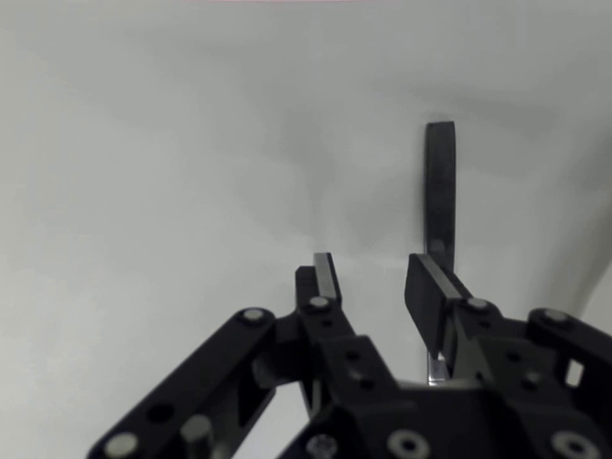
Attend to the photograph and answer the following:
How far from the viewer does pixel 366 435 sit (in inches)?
2.85

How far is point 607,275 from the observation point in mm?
173

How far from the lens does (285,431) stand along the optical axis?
209mm

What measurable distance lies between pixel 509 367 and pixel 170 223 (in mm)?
135

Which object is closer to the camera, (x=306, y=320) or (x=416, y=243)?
(x=306, y=320)

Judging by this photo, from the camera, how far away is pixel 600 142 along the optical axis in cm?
16.7

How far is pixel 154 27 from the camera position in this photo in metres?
0.158

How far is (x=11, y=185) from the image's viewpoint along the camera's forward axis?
0.177 metres

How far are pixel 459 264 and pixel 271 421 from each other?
0.113 meters

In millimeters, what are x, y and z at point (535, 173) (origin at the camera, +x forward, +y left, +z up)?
(171, -87, 21)

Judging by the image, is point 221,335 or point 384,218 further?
point 384,218

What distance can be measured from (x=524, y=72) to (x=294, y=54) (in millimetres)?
83

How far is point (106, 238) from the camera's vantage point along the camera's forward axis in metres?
0.182

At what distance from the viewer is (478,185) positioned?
6.79 inches

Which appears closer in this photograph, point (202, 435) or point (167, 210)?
point (202, 435)

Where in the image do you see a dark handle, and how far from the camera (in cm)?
[440,185], 16.9 cm

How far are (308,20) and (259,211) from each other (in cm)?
7.4

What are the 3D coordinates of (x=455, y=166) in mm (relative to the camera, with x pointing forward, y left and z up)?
(170, -57, 24)
